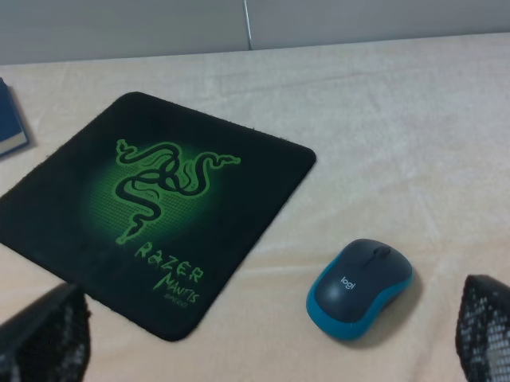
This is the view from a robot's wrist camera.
the mouse L-R distance from jaws - right by 77 millimetres
the mouse forward separation from the fingertips along the gripper's axis - 211 millimetres
